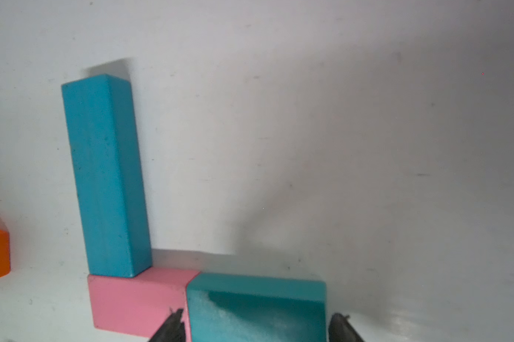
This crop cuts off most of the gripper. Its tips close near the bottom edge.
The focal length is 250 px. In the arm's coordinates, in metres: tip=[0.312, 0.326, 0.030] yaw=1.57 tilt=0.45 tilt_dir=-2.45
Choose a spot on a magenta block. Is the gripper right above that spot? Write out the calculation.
Magenta block: at (131, 303)
Going straight down, the gripper lands at: (266, 317)
Gap right in the picture ≈ -0.067 m
Gap up in the picture ≈ -0.005 m, ignoring height (the point only appears above the landing spot because of the viewpoint)
Picture right, in the arm's axes = (cos(yaw), sin(yaw)) = (cos(1.57), sin(1.57)) = (0.001, 1.000)
Picture up, in the arm's axes = (-sin(yaw), cos(yaw)) = (-1.000, 0.001)
Move = gap right · picture right + gap up · picture up = -0.067 · (0.001, 1.000) + (-0.005) · (-1.000, 0.001) = (0.005, -0.067) m
Goal = tip + move = (0.312, 0.326) + (0.005, -0.067) = (0.317, 0.259) m
Distance to move = √(0.005² + (-0.067)²) = 0.067 m
Lined up (within 0.02 m)? 0.067 ≥ 0.02, so no
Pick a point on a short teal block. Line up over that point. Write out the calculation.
Short teal block: at (254, 317)
Going straight down, the gripper lands at: (266, 317)
Gap right in the picture ≈ -0.005 m
Gap up in the picture ≈ -0.001 m
Picture right, in the arm's axes = (cos(yaw), sin(yaw)) = (cos(1.57), sin(1.57)) = (0.001, 1.000)
Picture up, in the arm's axes = (-sin(yaw), cos(yaw)) = (-1.000, 0.001)
Move = gap right · picture right + gap up · picture up = -0.005 · (0.001, 1.000) + (-0.001) · (-1.000, 0.001) = (0.001, -0.005) m
Goal = tip + move = (0.312, 0.326) + (0.001, -0.005) = (0.313, 0.321) m
Distance to move = √(0.001² + (-0.005)²) = 0.005 m
Already lined up (within 0.02 m)? 0.005 < 0.02, so yes
